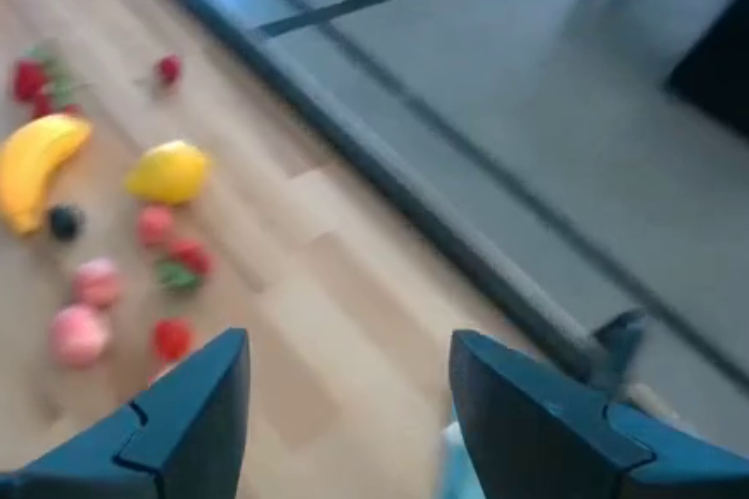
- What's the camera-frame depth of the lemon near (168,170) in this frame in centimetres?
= 38.5
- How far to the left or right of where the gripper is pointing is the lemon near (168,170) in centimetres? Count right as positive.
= -10.9
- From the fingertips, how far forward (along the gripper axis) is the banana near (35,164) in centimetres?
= 27.9
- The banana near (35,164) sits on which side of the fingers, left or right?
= left
